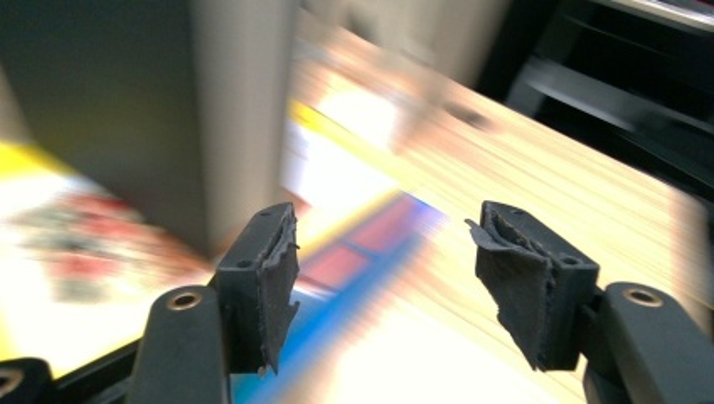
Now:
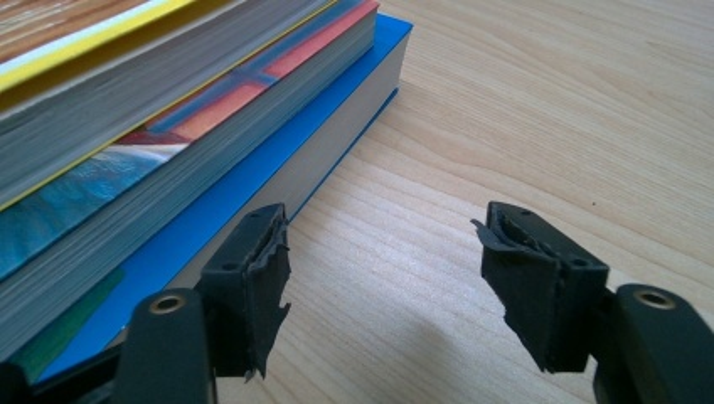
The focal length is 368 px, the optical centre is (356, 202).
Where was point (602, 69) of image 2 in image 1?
hidden
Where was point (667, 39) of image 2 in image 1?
[612, 237]
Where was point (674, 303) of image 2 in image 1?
on the gripper
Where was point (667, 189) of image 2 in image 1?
hidden
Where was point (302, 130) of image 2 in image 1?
[374, 278]
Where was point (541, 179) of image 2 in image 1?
hidden
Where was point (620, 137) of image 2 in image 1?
hidden
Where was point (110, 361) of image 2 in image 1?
on the gripper
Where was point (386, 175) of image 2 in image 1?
[413, 309]
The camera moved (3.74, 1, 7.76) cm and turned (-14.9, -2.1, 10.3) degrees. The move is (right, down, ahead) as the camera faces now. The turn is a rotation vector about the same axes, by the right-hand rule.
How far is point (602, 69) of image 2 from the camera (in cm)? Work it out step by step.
Same point in image 1: hidden, so can't triangulate
Depth by eye ≈ 21.4 cm
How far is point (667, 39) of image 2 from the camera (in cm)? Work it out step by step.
Same point in image 1: (612, 237)
Lens distortion: small
With the camera's turn undone = (612, 237) rotated by (14.9, 2.1, -10.3) degrees = (633, 90)
Parallax in y = 90 - 39 = 51 px
Pixels from centre = 90 - 202 = -112 px
Depth = (focal length · move down - pixels from centre · move ahead) / parallax = (368 · 1 - (-112) · 7.76) / 51 = (368 - (-869.12)) / 51 = 1237.12 / 51 = 24.3 cm
